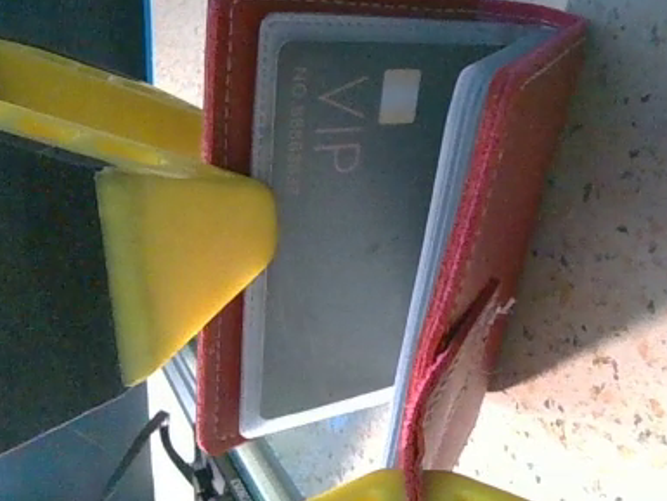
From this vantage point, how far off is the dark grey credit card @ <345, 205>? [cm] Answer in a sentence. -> The distance between the camera and the dark grey credit card @ <345, 205> comes out to 13.5 centimeters.
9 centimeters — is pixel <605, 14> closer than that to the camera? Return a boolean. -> False
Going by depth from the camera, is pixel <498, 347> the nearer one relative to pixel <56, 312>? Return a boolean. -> False
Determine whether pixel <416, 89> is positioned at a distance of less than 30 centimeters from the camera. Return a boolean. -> True
